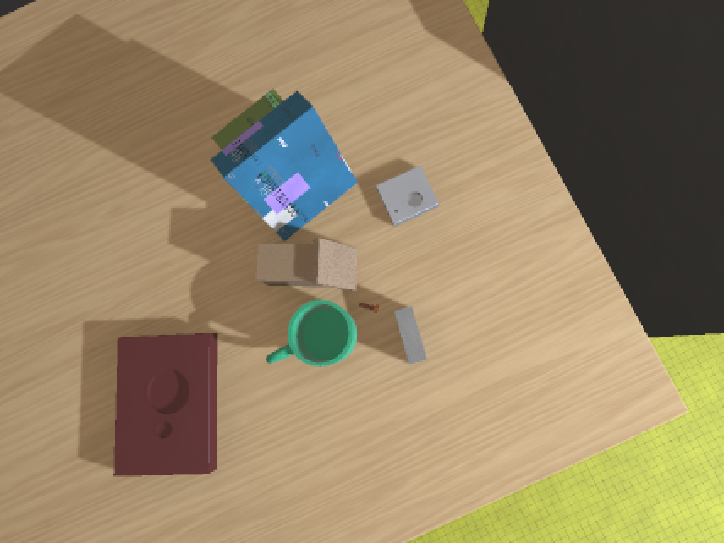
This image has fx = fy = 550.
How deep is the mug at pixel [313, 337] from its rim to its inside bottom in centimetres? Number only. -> 5.5
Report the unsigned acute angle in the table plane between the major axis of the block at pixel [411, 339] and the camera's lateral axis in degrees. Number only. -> 75
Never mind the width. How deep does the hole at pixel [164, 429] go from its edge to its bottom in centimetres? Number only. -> 0.5
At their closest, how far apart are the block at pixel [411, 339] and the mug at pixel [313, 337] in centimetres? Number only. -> 4.9
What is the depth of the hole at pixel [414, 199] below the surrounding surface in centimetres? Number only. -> 0.7
